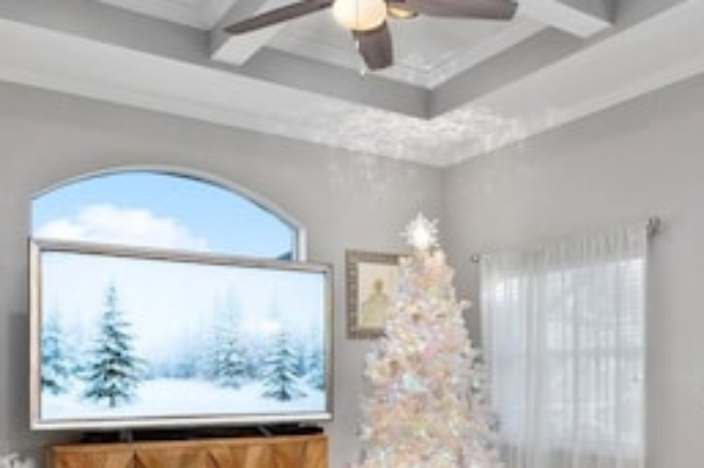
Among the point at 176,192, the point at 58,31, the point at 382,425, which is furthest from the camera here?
the point at 176,192

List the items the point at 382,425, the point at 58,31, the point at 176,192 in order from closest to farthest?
the point at 382,425 → the point at 58,31 → the point at 176,192

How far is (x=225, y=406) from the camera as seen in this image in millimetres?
4509

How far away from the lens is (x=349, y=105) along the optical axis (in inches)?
195

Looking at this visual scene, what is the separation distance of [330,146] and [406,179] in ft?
2.19

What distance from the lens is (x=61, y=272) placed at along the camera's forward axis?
417 centimetres

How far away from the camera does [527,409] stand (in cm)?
489

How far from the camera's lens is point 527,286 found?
5.02 m

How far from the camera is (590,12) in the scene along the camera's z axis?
3.87m

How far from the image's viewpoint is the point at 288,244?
5305 millimetres

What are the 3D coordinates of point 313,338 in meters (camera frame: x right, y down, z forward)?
(-0.24, 0.69, 4.88)

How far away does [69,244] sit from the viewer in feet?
13.7

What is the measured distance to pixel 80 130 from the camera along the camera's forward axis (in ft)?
15.2

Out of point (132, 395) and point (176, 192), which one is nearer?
point (132, 395)

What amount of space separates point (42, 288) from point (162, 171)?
3.71 feet

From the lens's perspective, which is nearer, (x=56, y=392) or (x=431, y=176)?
(x=56, y=392)

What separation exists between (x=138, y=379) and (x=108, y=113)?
159 centimetres

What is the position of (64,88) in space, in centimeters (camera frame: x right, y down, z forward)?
(-162, -78, 462)

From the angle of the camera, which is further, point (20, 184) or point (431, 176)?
point (431, 176)

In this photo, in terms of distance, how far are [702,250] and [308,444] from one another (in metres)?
2.52

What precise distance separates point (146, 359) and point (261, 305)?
791 millimetres

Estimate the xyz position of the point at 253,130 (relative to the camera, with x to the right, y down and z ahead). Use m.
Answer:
(-0.63, -0.63, 5.20)

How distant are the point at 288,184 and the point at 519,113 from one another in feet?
5.16
